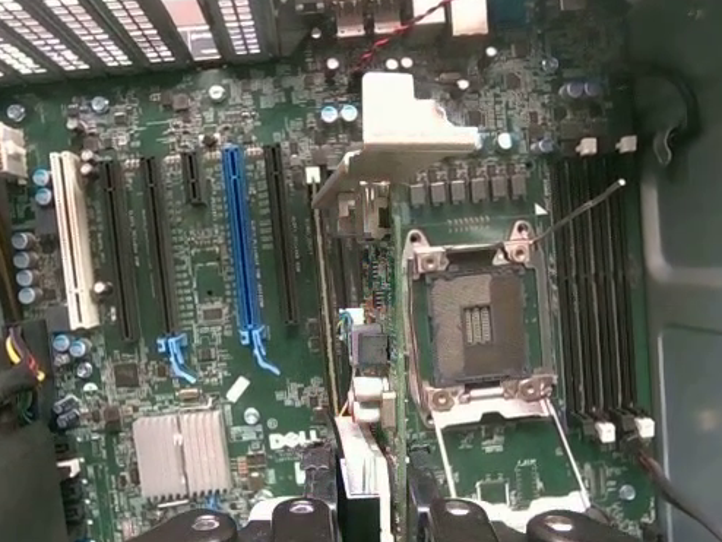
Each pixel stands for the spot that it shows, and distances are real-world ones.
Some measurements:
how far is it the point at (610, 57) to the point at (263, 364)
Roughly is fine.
24 cm.
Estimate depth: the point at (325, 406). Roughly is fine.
29 cm.
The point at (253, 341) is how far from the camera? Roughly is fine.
28 cm.
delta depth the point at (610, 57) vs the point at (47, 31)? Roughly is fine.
8 cm.
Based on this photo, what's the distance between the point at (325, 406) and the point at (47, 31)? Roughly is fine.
21 cm.
